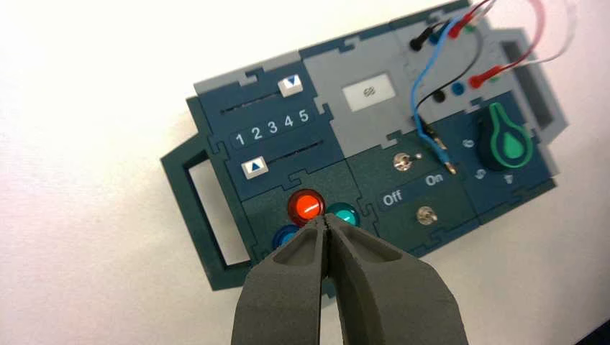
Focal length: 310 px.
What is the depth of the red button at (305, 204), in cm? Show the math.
Actual span ~ 3.2 cm
Edge pixels: (288, 214), (321, 196)
Span in pixels = sqrt((321 - 288)**2 + (214 - 196)**2) = 38 px
Distance from the camera = focal length * actual span / span in pixels = 310 * 3.2 / 38 = 26.1 cm
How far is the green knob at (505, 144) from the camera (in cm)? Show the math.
Actual span ~ 5.6 cm
Edge pixels: (505, 111), (505, 169)
Span in pixels = 169 - 111 = 58 px
Distance from the camera = focal length * actual span / span in pixels = 310 * 5.6 / 58 = 29.9 cm
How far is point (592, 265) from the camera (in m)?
0.415
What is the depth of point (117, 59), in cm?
34.5
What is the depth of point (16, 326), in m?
0.298
